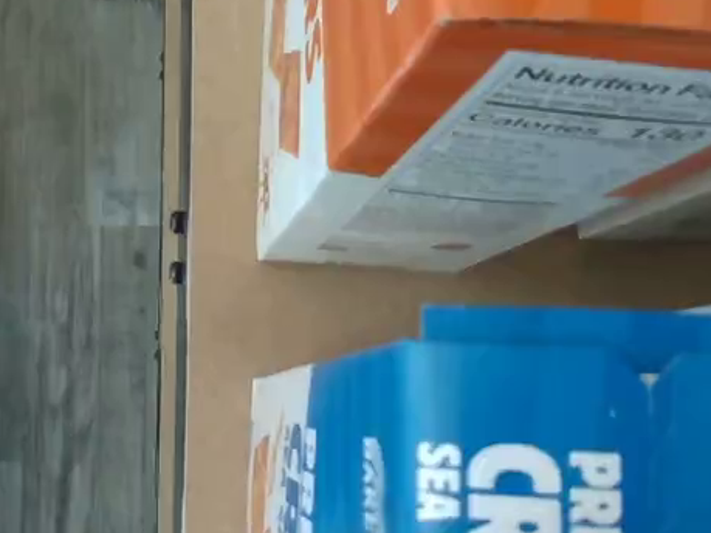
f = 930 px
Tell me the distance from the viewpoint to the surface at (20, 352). About 97.8 cm
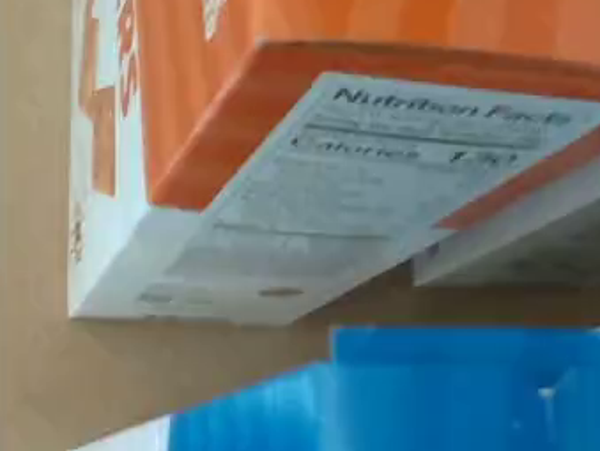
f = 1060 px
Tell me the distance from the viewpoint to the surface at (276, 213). About 21.6 cm
